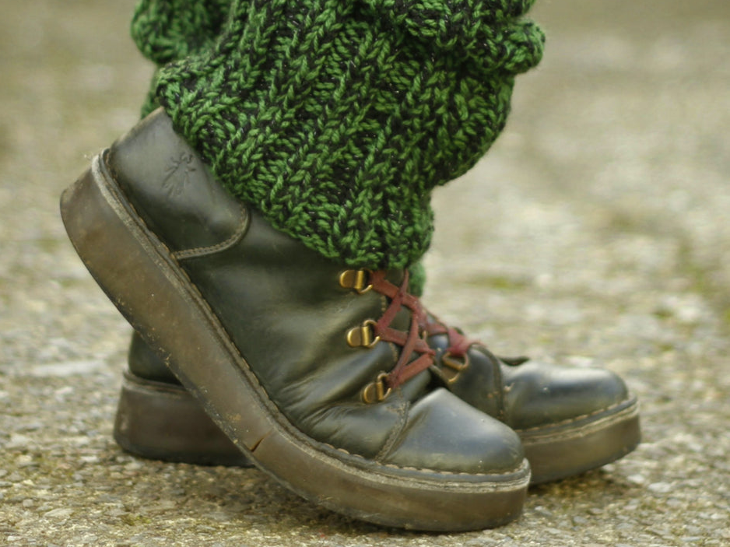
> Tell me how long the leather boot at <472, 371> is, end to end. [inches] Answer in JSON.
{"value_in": 11.0}
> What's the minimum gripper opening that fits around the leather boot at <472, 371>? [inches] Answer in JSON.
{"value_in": 4.3}
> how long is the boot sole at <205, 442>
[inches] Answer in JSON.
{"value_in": 11.0}
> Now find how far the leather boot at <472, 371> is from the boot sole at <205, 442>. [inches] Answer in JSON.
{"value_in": 5.9}
